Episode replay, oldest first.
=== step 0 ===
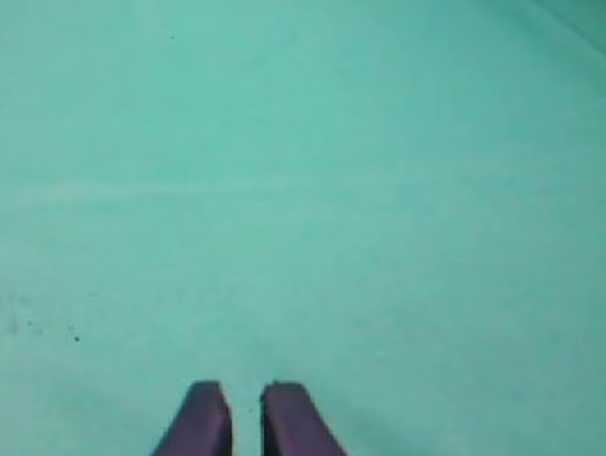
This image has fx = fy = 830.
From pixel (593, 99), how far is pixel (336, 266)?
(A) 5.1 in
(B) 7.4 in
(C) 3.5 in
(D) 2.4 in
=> (B) 7.4 in
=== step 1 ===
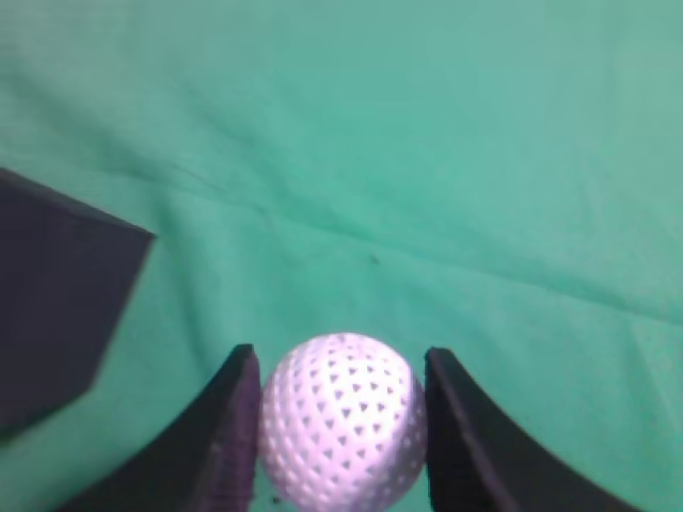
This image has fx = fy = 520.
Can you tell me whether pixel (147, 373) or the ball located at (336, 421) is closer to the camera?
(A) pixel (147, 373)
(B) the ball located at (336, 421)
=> (B) the ball located at (336, 421)
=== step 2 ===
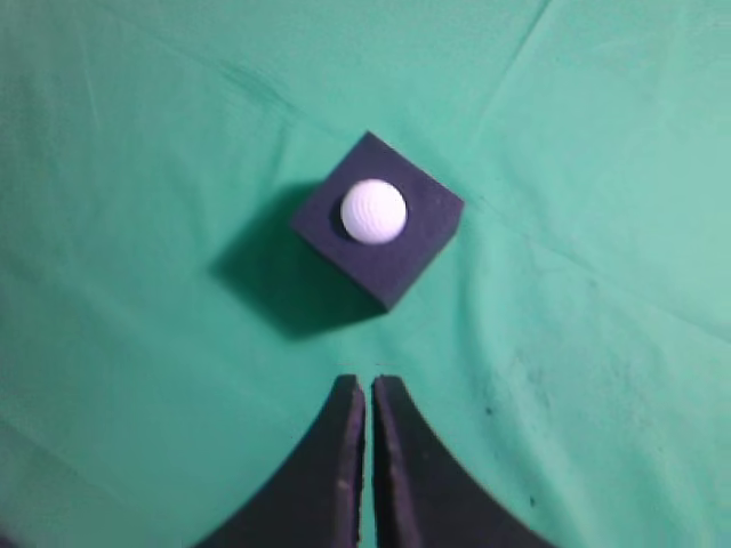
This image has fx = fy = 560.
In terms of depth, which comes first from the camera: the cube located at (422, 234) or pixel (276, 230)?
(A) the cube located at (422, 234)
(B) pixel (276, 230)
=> (A) the cube located at (422, 234)
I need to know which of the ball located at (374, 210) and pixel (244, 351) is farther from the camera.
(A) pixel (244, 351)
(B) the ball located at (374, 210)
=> (A) pixel (244, 351)
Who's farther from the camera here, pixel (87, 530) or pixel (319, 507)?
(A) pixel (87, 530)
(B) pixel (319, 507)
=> (A) pixel (87, 530)
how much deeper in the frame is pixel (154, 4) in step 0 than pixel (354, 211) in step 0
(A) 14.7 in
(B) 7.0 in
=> (B) 7.0 in
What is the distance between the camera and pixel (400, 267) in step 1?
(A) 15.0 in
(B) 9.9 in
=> (B) 9.9 in
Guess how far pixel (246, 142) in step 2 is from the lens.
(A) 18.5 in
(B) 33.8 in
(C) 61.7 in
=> (A) 18.5 in
